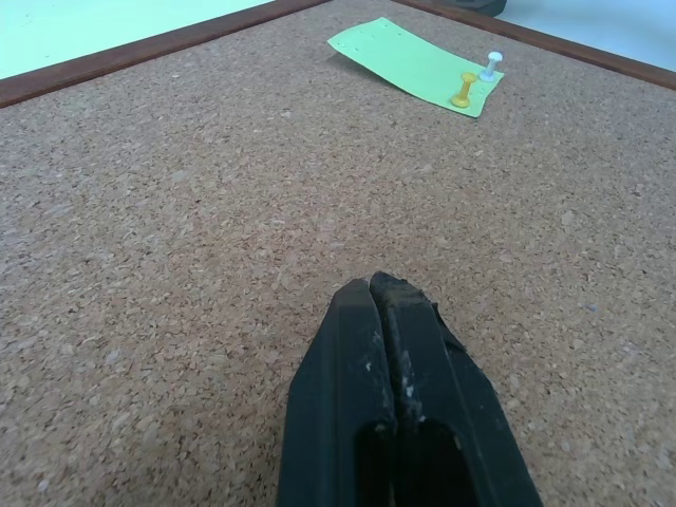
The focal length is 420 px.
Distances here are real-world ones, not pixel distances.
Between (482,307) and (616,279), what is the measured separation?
4.6cm

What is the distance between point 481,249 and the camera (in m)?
0.125

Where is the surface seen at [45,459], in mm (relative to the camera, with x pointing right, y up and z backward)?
(-57, -40, -80)

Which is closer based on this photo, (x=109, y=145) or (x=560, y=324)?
(x=560, y=324)

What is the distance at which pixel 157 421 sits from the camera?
0.284 feet

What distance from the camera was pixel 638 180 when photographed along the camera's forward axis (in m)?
0.155

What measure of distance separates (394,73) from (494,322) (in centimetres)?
13.8

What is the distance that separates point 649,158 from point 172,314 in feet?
0.614

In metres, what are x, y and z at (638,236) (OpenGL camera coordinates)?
(0.099, 0.007, -0.134)

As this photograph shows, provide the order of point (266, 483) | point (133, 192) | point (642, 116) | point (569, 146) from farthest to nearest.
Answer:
point (642, 116), point (569, 146), point (133, 192), point (266, 483)

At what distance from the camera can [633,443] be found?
0.091m

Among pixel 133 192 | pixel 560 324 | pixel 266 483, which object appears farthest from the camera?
pixel 133 192

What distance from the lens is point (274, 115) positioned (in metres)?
0.167

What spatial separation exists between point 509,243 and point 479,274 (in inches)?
0.71

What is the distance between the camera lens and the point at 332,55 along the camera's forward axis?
207 millimetres

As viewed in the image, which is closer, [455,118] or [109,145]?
[109,145]

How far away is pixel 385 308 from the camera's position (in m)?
0.084

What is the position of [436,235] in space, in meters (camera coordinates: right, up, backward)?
(0.031, 0.007, -0.128)

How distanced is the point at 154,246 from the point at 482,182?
110 mm

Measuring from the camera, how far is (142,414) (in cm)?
8.7

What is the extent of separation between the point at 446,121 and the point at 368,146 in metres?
0.041

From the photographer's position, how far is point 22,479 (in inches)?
3.07

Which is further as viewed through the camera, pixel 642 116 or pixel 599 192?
pixel 642 116
